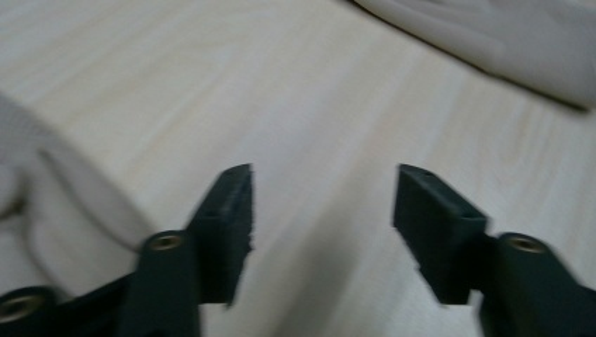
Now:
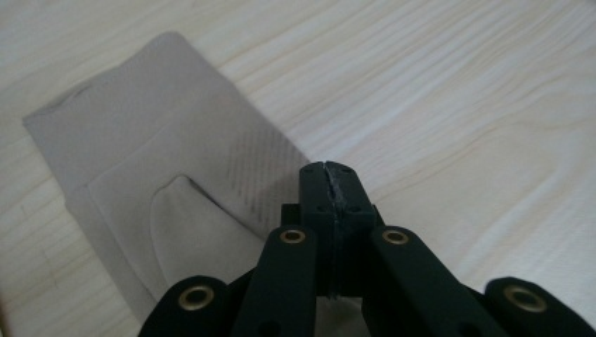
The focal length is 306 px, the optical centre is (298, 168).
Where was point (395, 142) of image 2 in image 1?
[95, 77]
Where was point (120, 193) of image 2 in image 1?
out of view
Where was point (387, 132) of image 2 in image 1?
[88, 72]
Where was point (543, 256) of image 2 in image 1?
[203, 126]
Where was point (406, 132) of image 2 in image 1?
[105, 69]
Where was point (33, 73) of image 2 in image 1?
out of view
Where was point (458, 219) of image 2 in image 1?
[142, 118]
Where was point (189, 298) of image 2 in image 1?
on the gripper
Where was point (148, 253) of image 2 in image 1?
out of view
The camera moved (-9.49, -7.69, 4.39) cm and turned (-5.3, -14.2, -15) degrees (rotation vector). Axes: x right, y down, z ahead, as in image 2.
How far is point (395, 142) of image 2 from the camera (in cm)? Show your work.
In image 1: (95, 77)
Lens distortion: small
Corrected for the turn = (95, 77) rotated by (5.3, 14.2, 15) degrees = (215, 20)
Shift in x = 215 − 395 = -180 px
Pixels from centre = 215 − 298 = -83 px
Depth = (focal length × move right − pixels from centre × move ahead) ÷ shift = (306 × (-9.49) − (-83) × 4.39) ÷ (-180) = (-2903.94 − (-364.37)) ÷ (-180) = -2539.57 ÷ (-180) = 14.1 cm
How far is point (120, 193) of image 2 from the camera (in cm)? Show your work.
In image 1: out of view, so can't triangulate
Depth by eye ≈ 13.0 cm
